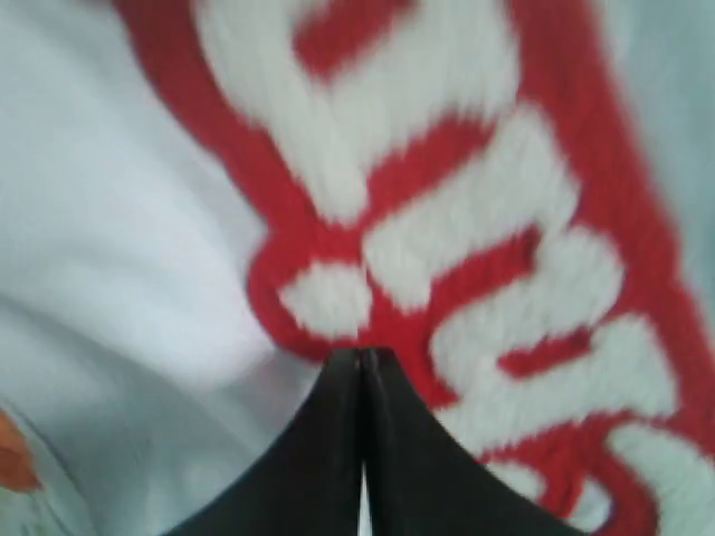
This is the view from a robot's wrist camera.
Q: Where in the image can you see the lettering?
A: <468, 223>
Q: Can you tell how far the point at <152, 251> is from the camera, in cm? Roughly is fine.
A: 14 centimetres
